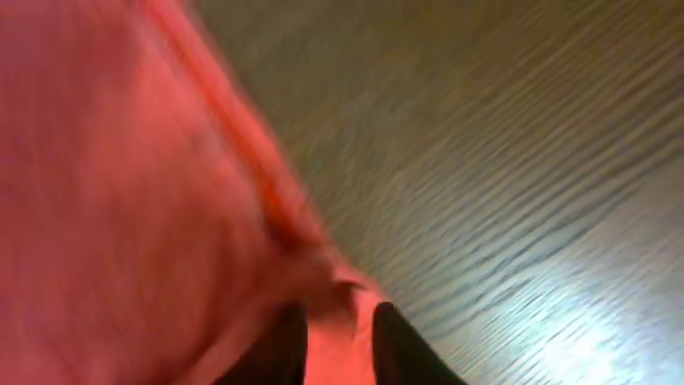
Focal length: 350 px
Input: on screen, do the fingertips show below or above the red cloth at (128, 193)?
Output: below
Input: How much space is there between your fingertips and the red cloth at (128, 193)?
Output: 9.7cm
